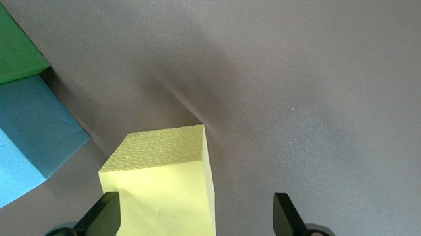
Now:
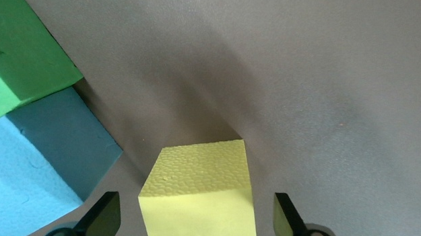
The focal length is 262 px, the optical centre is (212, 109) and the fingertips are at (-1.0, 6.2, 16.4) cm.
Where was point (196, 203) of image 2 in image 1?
[152, 176]
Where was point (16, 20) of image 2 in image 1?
out of view
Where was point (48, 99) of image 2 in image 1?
[13, 84]
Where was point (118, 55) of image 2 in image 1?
[84, 45]
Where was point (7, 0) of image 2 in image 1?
out of view
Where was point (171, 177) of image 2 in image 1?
[132, 156]
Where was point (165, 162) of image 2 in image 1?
[128, 144]
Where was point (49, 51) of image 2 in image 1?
[14, 39]
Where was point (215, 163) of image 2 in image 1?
[174, 144]
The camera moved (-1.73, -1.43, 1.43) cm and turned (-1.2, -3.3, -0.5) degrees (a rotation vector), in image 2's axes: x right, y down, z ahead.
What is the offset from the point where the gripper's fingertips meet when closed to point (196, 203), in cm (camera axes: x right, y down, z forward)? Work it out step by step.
Match in image 1: (152, 176)
Lens distortion: small
Corrected for the turn = (152, 176) rotated by (1.2, 3.3, 0.5) degrees = (167, 169)
Parallax in y = 169 − 203 = -34 px
Pixels from centre = 169 − 109 = 60 px
Depth = (focal length × move down − pixels from centre × move ahead) / parallax = (262 × (-1.43) − 60 × 1.43) / (-34) = (-374.66 − 85.8) / (-34) = -460.46 / (-34) = 13.5 cm
Right of the camera = (x − centre x) × depth / focal length = (196 − 212) × 13.5 / 262 = -0.8 cm
Down from the camera = (y − centre y) × depth / focal length = (203 − 109) × 13.5 / 262 = 4.8 cm
Offset = (right, down, depth) − fingertips = (-0.8, 4.8, 13.5) − (-1.0, 6.2, 16.4) = (0.2, -1.4, -2.9) cm
Between the fingers? maybe
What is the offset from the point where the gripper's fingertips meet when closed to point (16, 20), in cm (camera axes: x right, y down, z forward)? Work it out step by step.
Match in image 1: out of view, so can't triangulate
Estimated depth ≈ 14.5 cm
Right of the camera ≈ -11.0 cm
Down from the camera ≈ -5.0 cm
Offset = (right, down, depth) − fingertips = (-11.0, -5.0, 14.5) − (-1.0, 6.2, 16.4) = (-10.0, -11.2, -1.9) cm
Between the fingers? no
